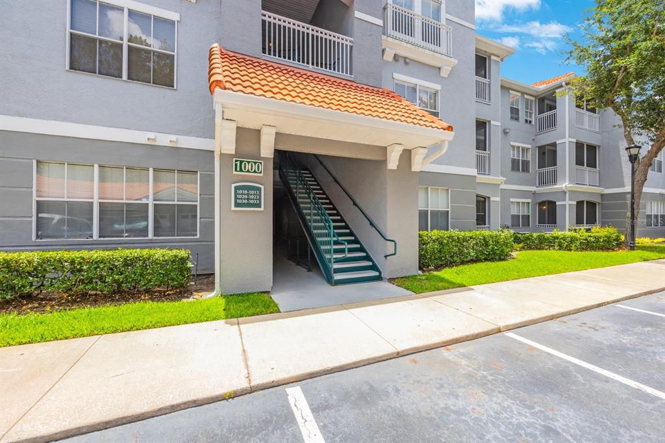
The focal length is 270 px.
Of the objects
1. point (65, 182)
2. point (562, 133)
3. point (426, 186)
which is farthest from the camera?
point (562, 133)

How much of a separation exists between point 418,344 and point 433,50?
1121cm

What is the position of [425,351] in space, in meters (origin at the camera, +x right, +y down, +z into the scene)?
(1.35, 1.88, 3.90)

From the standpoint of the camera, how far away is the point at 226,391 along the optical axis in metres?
2.88

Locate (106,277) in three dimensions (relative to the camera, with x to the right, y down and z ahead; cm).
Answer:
(-465, 116, 555)

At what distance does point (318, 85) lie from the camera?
6527 millimetres

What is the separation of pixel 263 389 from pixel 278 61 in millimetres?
7718

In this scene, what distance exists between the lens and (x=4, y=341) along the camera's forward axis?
3783mm

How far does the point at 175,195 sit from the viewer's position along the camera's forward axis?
764 cm

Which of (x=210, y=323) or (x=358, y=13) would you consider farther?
(x=358, y=13)

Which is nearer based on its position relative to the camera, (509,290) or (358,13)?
(509,290)

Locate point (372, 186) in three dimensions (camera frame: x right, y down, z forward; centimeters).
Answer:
(119, -104, 805)

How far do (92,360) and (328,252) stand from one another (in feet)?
16.6

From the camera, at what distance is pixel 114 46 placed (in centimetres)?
702

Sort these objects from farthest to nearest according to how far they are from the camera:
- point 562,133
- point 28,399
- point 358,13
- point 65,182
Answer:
1. point 562,133
2. point 358,13
3. point 65,182
4. point 28,399

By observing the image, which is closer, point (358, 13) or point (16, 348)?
point (16, 348)

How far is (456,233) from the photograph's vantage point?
9.57m

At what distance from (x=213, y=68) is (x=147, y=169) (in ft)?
12.4

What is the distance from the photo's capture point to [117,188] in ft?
23.2

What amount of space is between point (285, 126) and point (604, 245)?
16.7 meters

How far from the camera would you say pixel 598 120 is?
1866 centimetres

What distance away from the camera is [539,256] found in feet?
37.1

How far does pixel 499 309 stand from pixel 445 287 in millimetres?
1533
